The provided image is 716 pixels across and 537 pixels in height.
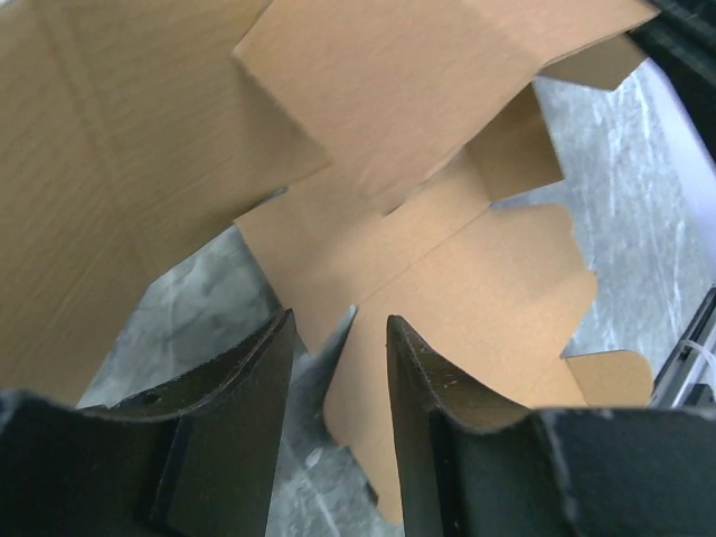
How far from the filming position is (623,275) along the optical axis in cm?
35.6

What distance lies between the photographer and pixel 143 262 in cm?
13.3

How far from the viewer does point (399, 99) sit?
3.45 inches

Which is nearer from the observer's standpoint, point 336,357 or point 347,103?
point 347,103

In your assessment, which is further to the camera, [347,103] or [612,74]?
[612,74]

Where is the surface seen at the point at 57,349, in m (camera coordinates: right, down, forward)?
(-0.076, 0.020, 0.110)

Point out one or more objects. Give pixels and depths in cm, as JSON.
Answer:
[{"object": "cardboard", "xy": [470, 280], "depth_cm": 22.8}]

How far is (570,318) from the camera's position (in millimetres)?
279

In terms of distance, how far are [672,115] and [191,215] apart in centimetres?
56.6

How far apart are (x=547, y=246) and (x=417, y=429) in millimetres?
236

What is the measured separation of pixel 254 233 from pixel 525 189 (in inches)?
5.83

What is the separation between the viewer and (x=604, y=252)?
34.3 cm

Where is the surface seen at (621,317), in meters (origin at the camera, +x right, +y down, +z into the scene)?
(0.209, 0.036, 0.342)

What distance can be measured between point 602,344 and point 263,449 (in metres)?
0.294

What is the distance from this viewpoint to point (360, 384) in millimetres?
185

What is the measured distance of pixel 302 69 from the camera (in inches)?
3.74

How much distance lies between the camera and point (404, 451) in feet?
0.311

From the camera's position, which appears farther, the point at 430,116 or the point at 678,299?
the point at 678,299
